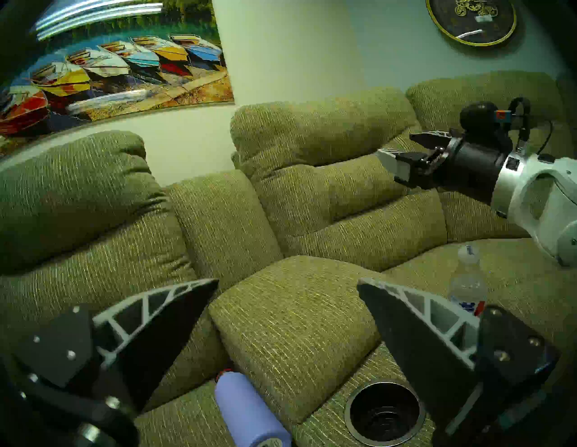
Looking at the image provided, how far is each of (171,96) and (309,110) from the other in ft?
1.938

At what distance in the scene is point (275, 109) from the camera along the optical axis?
70.1cm

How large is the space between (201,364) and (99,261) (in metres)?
0.314

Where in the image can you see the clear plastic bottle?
(467, 282)

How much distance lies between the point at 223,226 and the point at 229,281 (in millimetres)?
168

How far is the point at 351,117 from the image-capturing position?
747 mm

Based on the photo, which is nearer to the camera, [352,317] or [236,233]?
[352,317]

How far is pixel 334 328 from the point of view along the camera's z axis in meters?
0.332

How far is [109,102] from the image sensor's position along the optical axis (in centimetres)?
70.8

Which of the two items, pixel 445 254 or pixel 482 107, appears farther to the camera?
pixel 445 254

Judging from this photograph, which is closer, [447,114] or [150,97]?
[447,114]

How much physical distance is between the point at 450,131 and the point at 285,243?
0.539 m

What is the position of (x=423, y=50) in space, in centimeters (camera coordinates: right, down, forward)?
(84.2, -105.9, 111.8)

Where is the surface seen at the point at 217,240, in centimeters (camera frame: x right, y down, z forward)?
(-20.4, 5.4, 64.4)

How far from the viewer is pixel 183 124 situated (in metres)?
0.883

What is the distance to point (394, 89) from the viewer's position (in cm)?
82.9

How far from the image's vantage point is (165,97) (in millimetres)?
828

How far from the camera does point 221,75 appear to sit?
953mm
